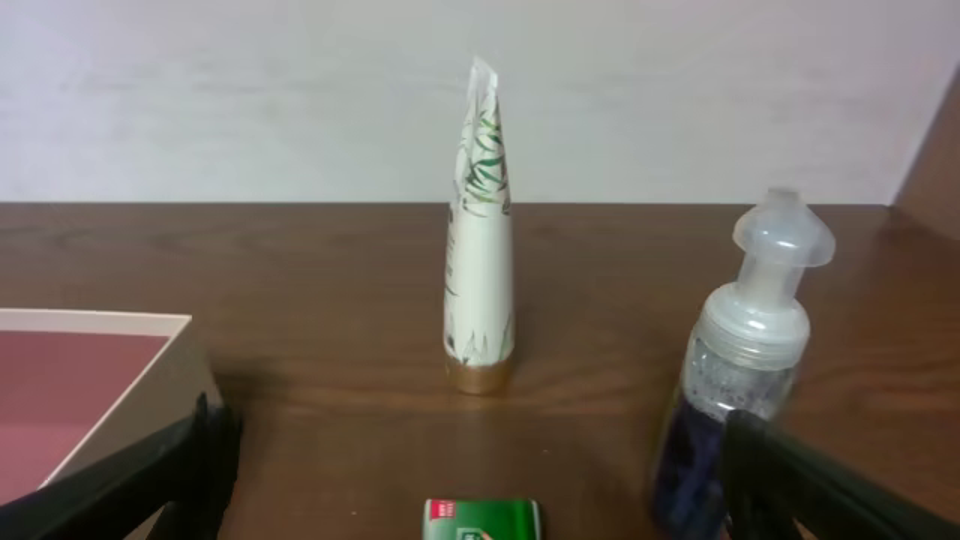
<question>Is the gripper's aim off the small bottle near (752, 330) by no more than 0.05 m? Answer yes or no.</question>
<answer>No</answer>
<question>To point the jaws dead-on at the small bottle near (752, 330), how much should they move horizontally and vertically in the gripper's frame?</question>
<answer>Right: 112 mm; down: 34 mm</answer>
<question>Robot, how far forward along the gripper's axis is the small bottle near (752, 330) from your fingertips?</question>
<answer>98 mm</answer>
